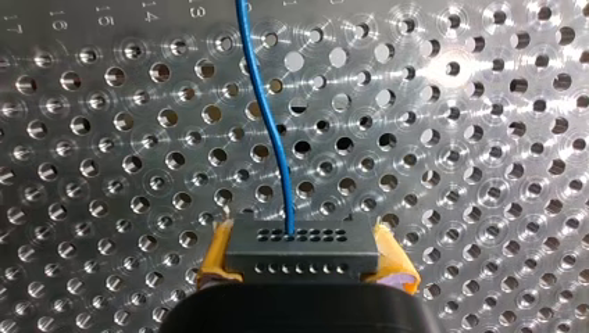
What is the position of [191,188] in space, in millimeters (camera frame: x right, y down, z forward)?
(-51, 5, 201)

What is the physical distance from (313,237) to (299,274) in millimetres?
10

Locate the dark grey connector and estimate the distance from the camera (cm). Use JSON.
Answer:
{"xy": [302, 246], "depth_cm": 10.5}

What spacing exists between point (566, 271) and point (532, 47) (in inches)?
4.50

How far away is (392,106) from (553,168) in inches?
3.44

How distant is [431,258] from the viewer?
214mm

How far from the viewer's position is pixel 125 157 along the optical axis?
19.7cm

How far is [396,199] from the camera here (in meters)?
0.204

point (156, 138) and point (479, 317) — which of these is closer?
point (156, 138)

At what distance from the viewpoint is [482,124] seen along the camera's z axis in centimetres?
19.5

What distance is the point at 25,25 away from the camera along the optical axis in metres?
0.181

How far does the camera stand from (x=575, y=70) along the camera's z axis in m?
0.190

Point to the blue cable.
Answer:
(268,117)

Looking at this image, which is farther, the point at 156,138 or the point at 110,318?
the point at 110,318

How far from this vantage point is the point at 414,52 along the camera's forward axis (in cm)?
18.6

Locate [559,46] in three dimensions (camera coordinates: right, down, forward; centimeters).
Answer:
(11.7, -5.9, 18.7)

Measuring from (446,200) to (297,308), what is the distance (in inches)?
6.06

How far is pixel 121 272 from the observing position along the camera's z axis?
0.212 m

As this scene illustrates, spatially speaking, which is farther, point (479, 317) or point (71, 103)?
point (479, 317)
